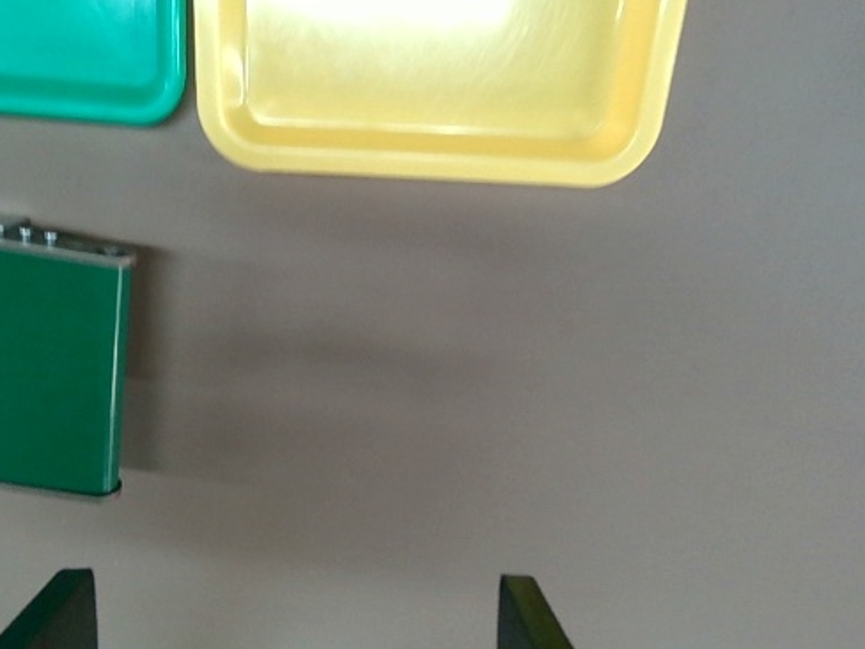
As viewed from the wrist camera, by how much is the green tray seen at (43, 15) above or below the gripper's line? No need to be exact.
221 mm up

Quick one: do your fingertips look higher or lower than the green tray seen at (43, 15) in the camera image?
Lower

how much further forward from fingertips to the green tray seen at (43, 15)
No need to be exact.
260 mm

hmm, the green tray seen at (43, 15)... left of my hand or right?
Left

